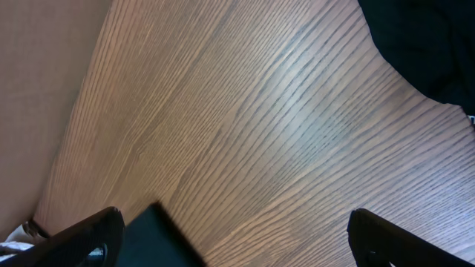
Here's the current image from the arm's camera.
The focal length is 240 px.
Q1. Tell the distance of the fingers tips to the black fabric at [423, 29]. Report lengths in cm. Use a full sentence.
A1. The straight-line distance between the gripper tips and the black fabric at [423, 29] is 24.6 centimetres.

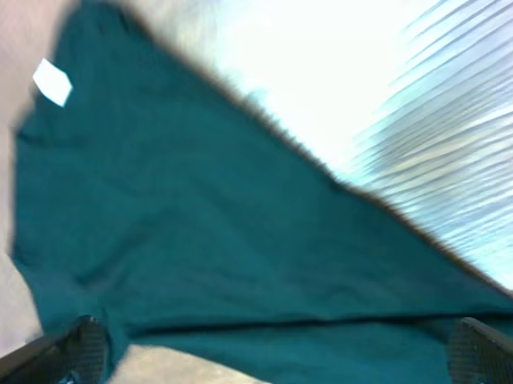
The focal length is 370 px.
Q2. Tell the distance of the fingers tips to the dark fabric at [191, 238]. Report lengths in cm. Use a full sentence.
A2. The straight-line distance between the gripper tips and the dark fabric at [191, 238] is 32.7 centimetres.

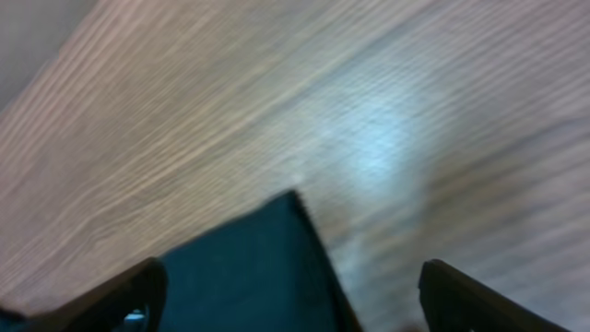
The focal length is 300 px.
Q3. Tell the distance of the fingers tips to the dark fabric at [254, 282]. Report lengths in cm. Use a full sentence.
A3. The straight-line distance between the gripper tips and the dark fabric at [254, 282] is 11.7 centimetres.

